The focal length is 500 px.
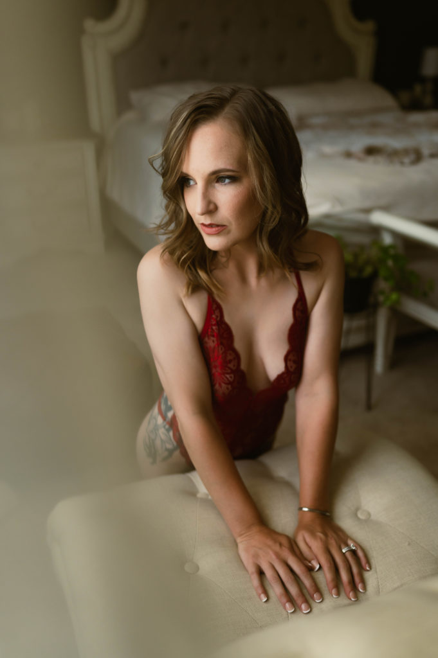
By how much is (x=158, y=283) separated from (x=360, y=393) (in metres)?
1.04

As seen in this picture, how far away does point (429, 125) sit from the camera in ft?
7.27

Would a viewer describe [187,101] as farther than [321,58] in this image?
No

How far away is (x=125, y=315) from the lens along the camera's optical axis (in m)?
0.24

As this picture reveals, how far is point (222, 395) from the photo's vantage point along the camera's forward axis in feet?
2.15

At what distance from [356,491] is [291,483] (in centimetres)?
8

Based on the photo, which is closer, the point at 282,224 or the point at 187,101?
the point at 187,101

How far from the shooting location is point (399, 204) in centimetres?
147

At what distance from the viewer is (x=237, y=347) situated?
0.64m

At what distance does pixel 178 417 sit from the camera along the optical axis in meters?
0.61

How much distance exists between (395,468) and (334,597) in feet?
0.70

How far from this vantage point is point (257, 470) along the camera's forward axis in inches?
26.6

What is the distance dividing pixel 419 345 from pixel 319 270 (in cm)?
120

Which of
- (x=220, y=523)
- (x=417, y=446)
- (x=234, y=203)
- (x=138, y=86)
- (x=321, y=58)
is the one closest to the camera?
(x=234, y=203)

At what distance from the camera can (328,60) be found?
2.74 metres

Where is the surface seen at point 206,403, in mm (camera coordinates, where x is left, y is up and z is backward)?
(16, -93, -623)

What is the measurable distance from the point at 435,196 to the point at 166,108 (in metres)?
1.12

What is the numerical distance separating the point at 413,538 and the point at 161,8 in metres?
2.23

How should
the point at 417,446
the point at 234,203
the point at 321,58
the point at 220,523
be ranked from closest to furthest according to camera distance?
the point at 234,203
the point at 220,523
the point at 417,446
the point at 321,58

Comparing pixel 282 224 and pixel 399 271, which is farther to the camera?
pixel 399 271

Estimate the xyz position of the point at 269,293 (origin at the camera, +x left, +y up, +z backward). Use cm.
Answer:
(-7, 5, -65)

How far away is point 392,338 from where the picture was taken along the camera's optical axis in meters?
1.55

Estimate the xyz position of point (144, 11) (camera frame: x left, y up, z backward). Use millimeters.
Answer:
(304, 1293, -2037)
